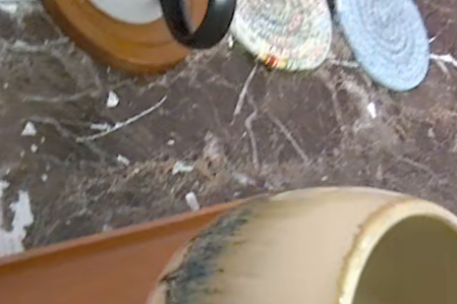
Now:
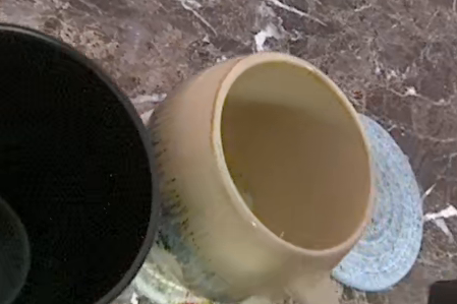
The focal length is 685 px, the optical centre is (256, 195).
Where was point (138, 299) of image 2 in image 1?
[233, 42]
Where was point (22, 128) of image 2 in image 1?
out of view
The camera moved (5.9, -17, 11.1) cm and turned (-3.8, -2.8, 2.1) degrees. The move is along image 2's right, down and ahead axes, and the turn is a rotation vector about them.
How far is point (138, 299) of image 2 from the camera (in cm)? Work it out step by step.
Match in image 1: (233, 42)
Lens distortion: small, but non-square pixels can throw off triangulation
Estimated depth ~ 32.9 cm
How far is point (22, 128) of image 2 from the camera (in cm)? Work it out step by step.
Match in image 1: out of view, so can't triangulate
Estimated depth ~ 25.3 cm
